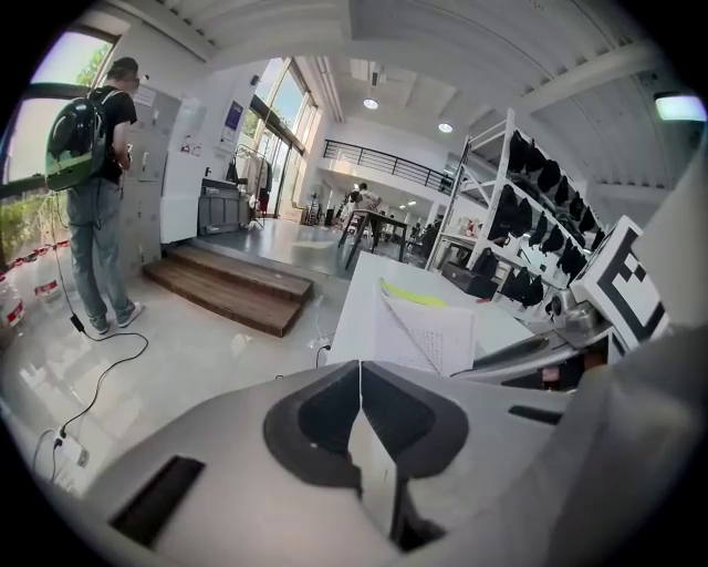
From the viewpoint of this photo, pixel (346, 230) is 2913 millimetres away.
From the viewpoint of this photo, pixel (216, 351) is 807 millimetres away.
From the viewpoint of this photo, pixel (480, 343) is 247 millimetres away.
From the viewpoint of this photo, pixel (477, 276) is 550 millimetres away.
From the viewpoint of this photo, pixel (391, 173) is 5296 millimetres away.
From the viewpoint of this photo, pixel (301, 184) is 4685 millimetres away.
